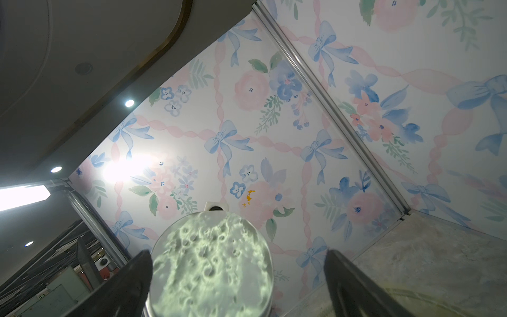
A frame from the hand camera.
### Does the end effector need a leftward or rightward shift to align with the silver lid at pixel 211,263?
Left, judging by the image.

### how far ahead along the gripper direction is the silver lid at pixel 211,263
It's 0.007m.

